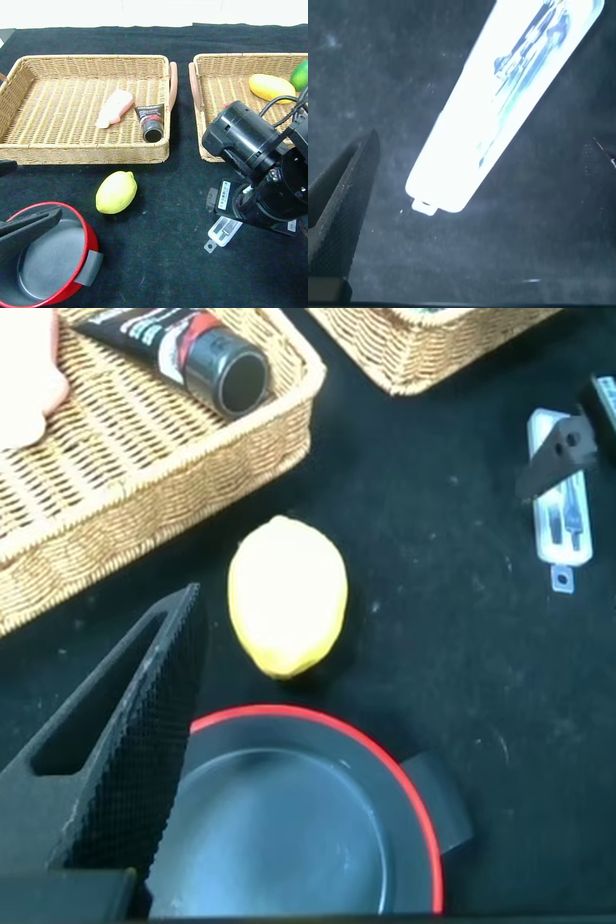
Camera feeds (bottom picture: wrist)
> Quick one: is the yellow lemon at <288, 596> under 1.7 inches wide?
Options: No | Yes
No
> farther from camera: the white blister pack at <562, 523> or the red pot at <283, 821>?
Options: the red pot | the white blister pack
the white blister pack
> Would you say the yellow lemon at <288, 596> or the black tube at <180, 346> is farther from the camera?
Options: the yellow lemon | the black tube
the black tube
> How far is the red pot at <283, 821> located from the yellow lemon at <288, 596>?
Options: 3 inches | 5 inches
5 inches
